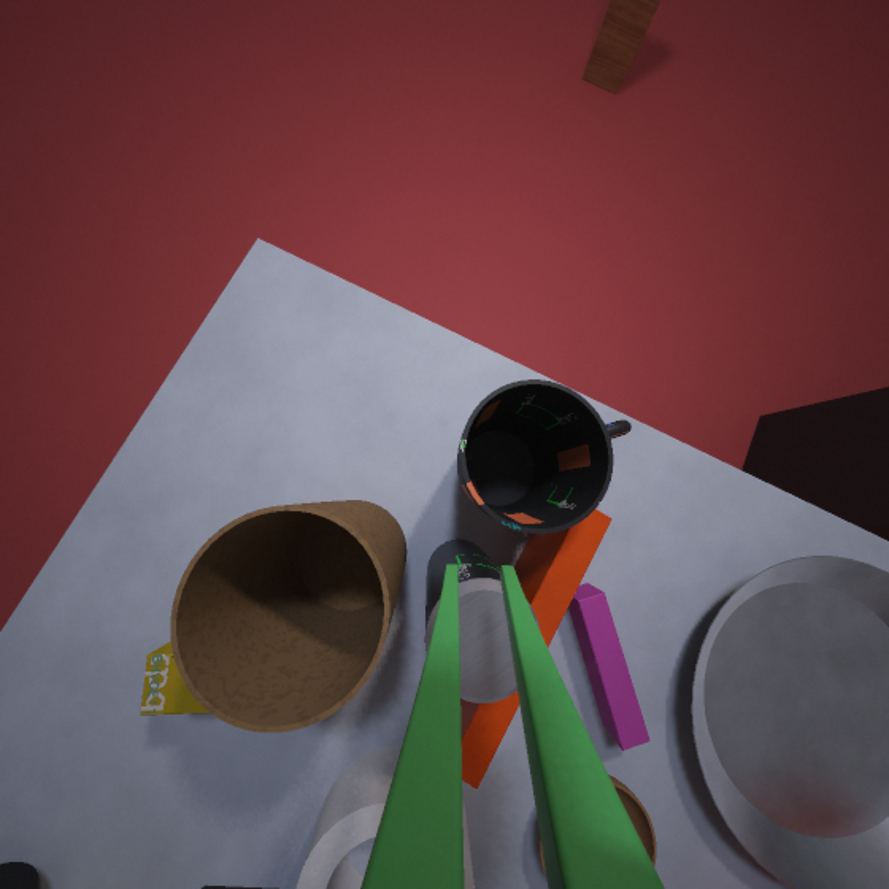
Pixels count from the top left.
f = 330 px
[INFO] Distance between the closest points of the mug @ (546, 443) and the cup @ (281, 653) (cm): 5.3cm
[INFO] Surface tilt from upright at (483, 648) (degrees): 90 deg
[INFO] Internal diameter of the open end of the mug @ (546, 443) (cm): 8.0cm
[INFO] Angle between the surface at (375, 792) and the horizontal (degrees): 90 deg
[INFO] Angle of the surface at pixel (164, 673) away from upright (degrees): 90 deg
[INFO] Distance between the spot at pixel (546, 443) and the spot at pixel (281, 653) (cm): 22.0cm
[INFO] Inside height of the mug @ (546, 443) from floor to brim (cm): 10.6cm
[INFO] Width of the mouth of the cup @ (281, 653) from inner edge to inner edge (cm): 8.7cm
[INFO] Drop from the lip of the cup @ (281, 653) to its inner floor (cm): 12.8cm
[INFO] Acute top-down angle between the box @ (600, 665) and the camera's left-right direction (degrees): 75 deg
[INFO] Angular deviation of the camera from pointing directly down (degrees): 8 deg
